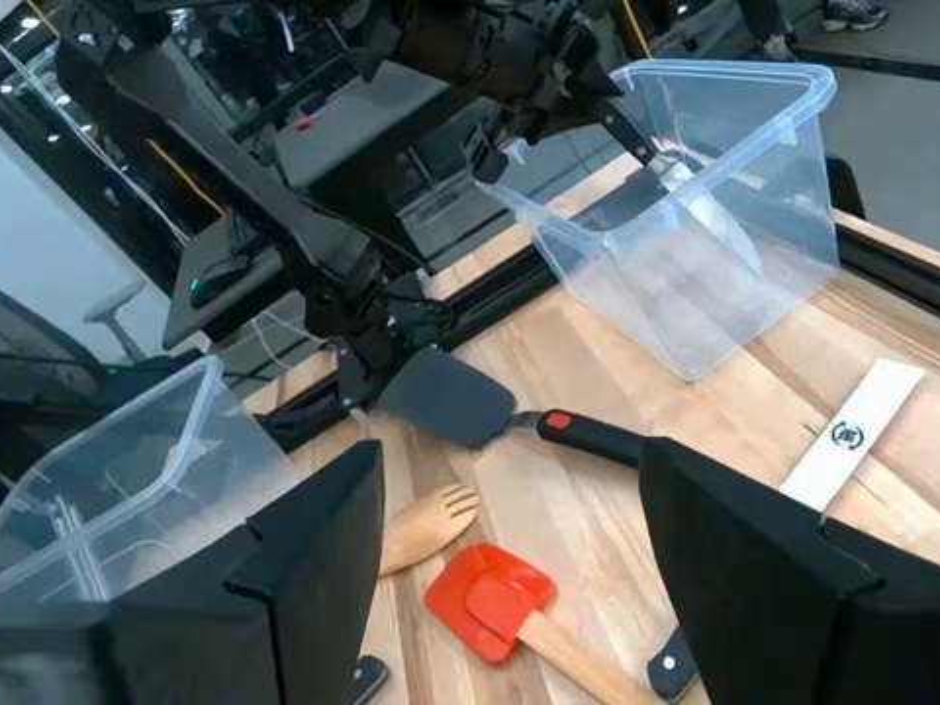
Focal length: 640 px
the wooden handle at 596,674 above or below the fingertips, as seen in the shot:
below
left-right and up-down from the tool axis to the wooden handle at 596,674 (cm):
right by 6 and down by 23
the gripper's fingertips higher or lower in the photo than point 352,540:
higher
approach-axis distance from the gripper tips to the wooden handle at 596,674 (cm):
16
